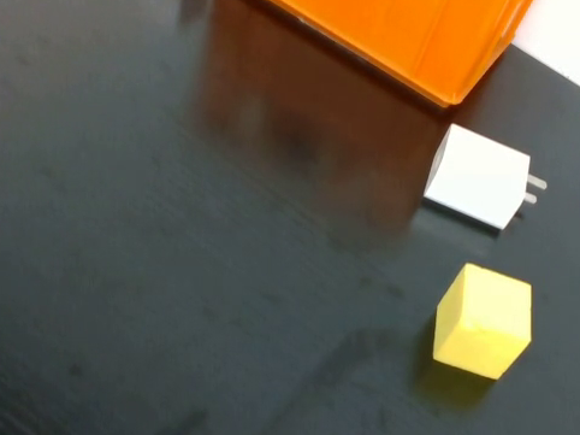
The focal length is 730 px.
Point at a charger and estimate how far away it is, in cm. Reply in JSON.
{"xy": [481, 178], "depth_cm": 42.2}
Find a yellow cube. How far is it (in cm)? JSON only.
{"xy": [484, 311], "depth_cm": 34.2}
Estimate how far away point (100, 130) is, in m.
0.378
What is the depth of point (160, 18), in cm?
45.1
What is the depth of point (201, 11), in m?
0.470
